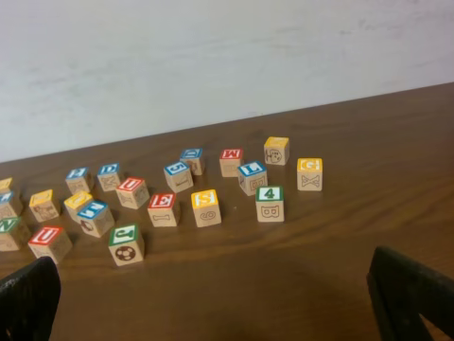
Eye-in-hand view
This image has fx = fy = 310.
The red-faced cube at (x=165, y=207) — how wide is it in reality? A rough figure will do.
Answer:
4 centimeters.
Where along the depth axis is the red-faced cube at (x=165, y=207), counting from the camera? A rough figure will do.
Answer:
36 centimeters.
Let's figure out how wide the green-faced cube at (x=270, y=193) is. A rough figure will do.
Answer:
3 centimeters.
